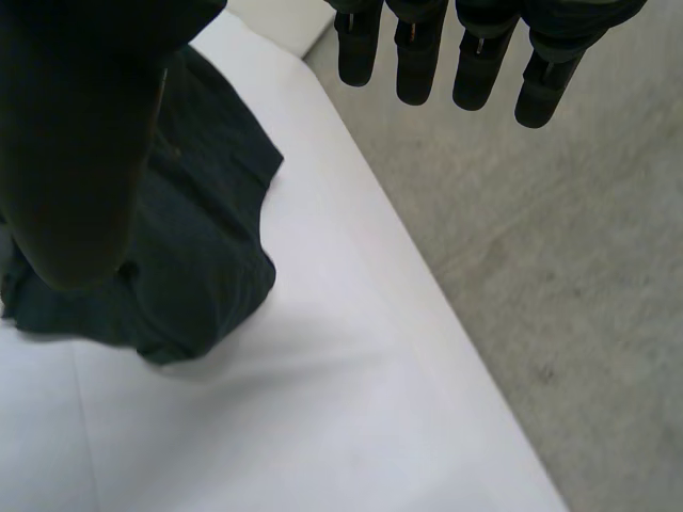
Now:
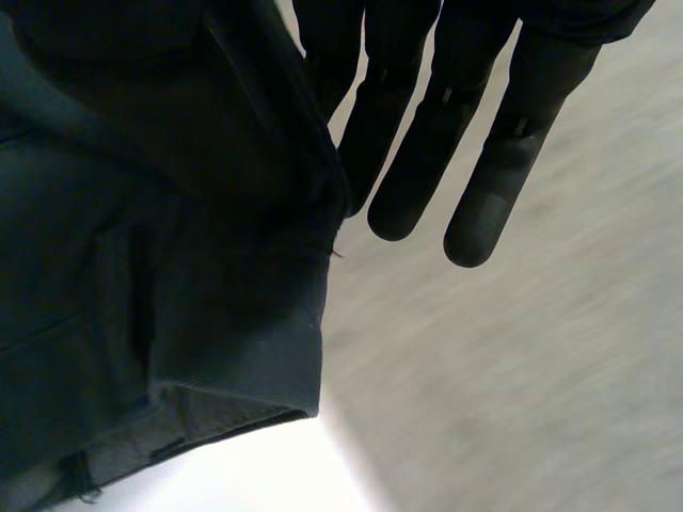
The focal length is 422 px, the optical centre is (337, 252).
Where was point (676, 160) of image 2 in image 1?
out of view
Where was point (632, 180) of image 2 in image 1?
out of view
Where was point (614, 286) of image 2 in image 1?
out of view
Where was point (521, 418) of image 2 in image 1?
out of view
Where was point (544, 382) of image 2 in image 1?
out of view
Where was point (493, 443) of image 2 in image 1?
out of view
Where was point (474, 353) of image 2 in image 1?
out of view
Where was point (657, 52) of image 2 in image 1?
out of view
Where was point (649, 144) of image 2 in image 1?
out of view
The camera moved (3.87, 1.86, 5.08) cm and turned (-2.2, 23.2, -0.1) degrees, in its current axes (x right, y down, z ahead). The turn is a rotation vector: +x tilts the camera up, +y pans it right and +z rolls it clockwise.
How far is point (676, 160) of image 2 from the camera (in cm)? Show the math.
In image 1: out of view, so can't triangulate
Depth ~ 48.9 cm
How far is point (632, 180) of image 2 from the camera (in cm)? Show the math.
In image 1: out of view, so can't triangulate
Depth ~ 50.2 cm
